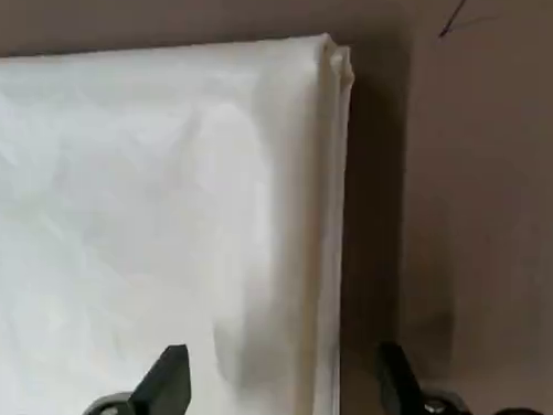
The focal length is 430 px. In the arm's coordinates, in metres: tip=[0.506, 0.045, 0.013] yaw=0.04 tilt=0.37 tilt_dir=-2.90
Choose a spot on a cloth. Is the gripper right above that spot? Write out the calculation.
Cloth: at (150, 193)
Going straight down, the gripper lands at: (287, 355)
Error right in the picture ≈ -0.046 m
Error up in the picture ≈ 0.059 m
Picture right, in the arm's axes = (cos(yaw), sin(yaw)) = (cos(0.04), sin(0.04)) = (0.999, 0.040)
Picture up, in the arm's axes = (-sin(yaw), cos(yaw)) = (-0.040, 0.999)
Move = error right · picture right + error up · picture up = -0.046 · (0.999, 0.040) + 0.059 · (-0.040, 0.999) = (-0.048, 0.057) m
New position = tip + move = (0.506, 0.045) + (-0.048, 0.057) = (0.458, 0.102) m
Distance to move = √((-0.048)² + 0.057²) = 0.075 m
Lined up (within 0.02 m)? 0.075 ≥ 0.02, so no
